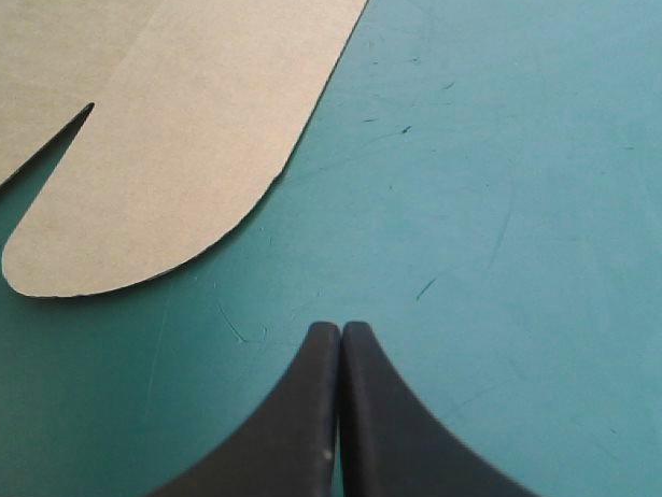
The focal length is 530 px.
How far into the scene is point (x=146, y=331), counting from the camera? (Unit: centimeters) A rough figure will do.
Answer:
Estimated at 22 centimeters.
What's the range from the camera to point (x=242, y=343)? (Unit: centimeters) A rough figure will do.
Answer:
Its depth is about 22 centimeters.
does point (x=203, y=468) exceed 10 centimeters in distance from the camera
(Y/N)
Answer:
N
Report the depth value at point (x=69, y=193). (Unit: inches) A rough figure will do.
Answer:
Somewhere near 9 inches.
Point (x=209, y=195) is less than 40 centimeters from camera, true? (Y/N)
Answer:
Y
